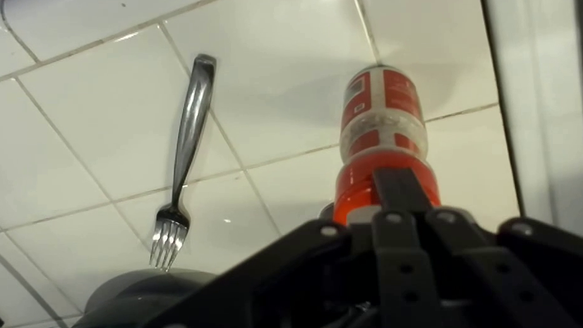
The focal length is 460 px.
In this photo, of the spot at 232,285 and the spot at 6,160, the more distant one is the spot at 6,160.
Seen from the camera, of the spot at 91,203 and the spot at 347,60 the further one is the spot at 91,203.
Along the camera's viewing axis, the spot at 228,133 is 30.5cm out.
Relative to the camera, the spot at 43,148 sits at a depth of 33.8cm.
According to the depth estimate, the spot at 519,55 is 24.7cm from the camera.
